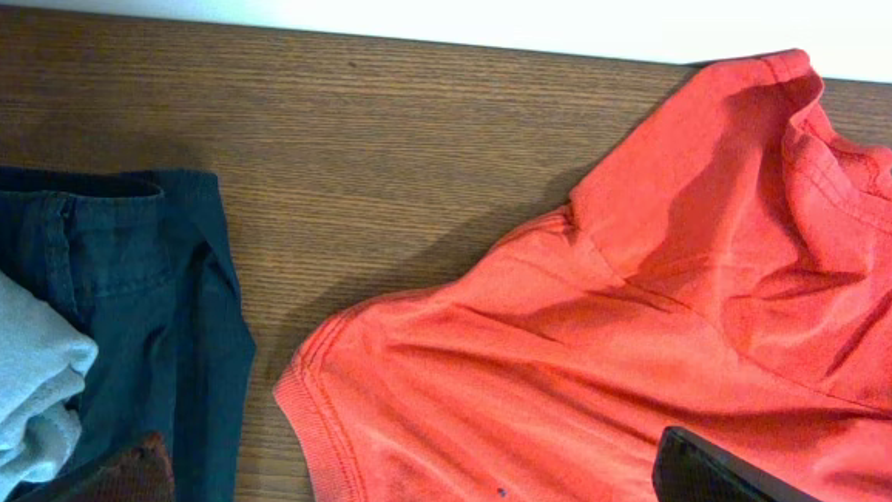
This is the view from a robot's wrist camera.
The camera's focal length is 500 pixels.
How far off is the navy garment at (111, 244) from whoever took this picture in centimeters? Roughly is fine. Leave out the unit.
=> 19
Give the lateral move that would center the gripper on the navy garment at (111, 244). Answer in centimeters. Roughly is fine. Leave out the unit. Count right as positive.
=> -11
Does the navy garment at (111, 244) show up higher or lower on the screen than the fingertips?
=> higher
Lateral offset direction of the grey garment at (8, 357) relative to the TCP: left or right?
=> left
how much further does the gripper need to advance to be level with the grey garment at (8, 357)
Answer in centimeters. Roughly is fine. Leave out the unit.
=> 6
